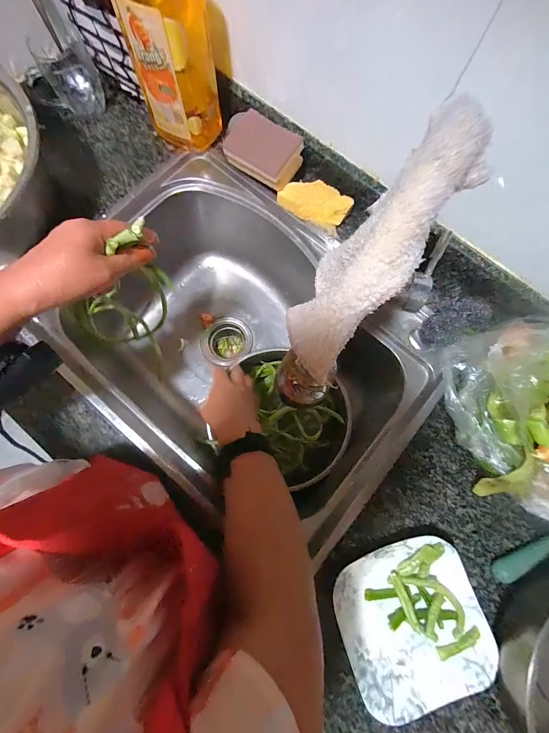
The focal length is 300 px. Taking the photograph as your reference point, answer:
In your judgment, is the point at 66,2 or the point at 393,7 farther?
the point at 393,7

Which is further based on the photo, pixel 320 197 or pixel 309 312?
pixel 320 197

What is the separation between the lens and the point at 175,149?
0.507m

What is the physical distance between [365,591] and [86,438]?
1.315 feet

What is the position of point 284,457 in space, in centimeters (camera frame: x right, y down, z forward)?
(1.7, 15.4, 51.2)

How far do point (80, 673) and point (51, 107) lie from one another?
2.349ft

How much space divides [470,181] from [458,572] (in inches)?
15.90

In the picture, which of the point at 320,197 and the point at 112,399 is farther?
the point at 320,197

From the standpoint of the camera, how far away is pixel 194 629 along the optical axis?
0.201m

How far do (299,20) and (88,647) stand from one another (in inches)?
29.87

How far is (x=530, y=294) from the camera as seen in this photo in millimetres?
411

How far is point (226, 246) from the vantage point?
2.074 ft

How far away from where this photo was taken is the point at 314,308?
21.1 centimetres

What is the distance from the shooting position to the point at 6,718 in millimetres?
120

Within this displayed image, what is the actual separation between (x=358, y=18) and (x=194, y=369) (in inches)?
25.53

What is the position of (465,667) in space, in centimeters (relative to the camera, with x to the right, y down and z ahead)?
(21.0, 33.1, 33.0)

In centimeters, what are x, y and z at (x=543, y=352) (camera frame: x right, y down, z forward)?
(29.4, -1.6, 32.7)

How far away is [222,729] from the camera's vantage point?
15.2cm

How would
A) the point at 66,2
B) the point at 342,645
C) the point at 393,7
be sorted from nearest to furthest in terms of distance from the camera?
1. the point at 342,645
2. the point at 66,2
3. the point at 393,7

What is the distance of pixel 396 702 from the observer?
0.321 m

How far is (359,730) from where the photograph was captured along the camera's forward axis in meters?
0.335

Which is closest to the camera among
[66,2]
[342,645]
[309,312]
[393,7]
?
[309,312]

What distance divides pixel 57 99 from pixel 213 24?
0.884 ft
